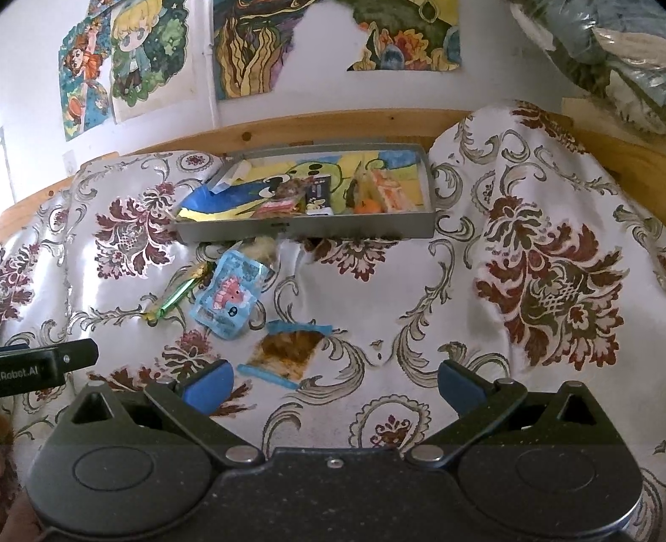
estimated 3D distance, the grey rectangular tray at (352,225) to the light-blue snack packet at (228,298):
0.16 m.
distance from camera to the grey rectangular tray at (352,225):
0.36 m.
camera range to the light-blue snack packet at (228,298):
0.33 m.
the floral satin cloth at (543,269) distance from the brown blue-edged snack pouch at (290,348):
0.25 m.
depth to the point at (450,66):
0.52 m.
